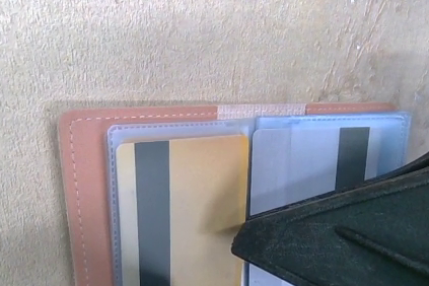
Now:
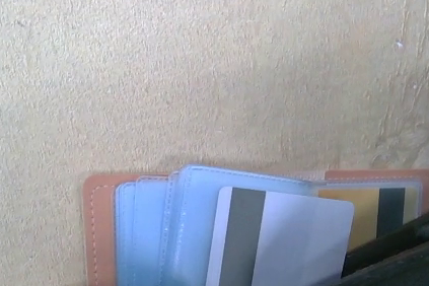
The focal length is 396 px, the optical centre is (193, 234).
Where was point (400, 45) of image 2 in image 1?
[352, 0]
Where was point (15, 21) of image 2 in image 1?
out of view
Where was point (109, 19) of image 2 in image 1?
out of view
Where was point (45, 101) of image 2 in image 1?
out of view
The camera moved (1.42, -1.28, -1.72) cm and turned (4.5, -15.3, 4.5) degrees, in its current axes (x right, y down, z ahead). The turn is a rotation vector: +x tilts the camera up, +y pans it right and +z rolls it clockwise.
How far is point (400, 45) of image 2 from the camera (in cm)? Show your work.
In image 1: (352, 0)
Lens distortion: small
With the camera's turn undone = (352, 0) rotated by (-4.5, 15.3, -4.5) degrees = (460, -8)
Shift in x = 460 - 400 = 60 px
Pixels from centre = 460 - 193 = 267 px
Depth = (focal length * move right - pixels from centre * move ahead) / shift = (396 * 1.42 - 267 * (-1.72)) / 60 = (562.32 - (-459.24)) / 60 = 1021.56 / 60 = 17.0 cm
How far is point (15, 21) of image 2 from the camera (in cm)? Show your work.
In image 1: out of view, so can't triangulate
Estimated depth ≈ 12.9 cm
